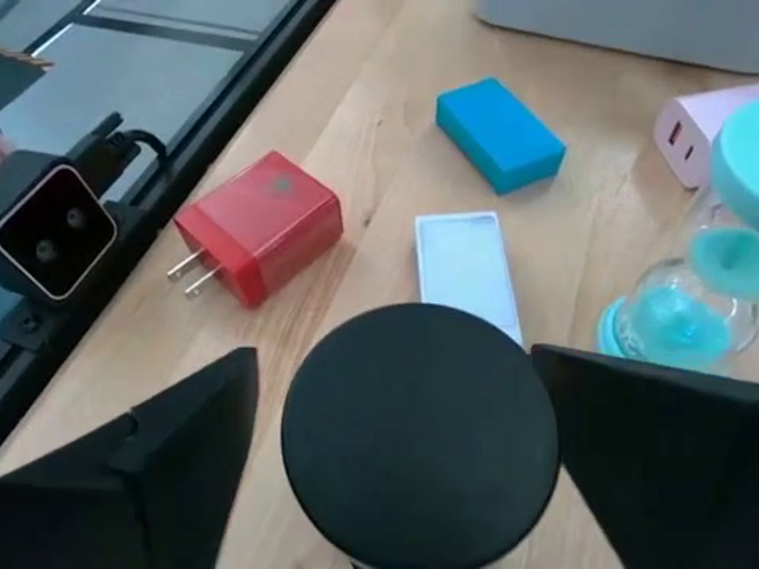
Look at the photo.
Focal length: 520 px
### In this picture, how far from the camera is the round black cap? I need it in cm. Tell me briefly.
In camera coordinates, the round black cap has a depth of 7.9 cm.

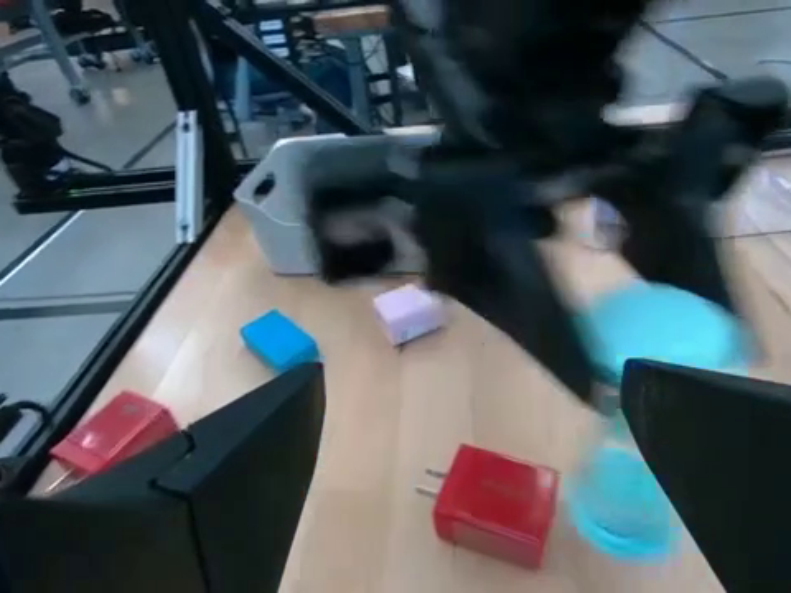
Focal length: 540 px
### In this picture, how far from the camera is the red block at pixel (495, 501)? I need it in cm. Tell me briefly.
In camera coordinates, the red block at pixel (495, 501) has a depth of 27.0 cm.

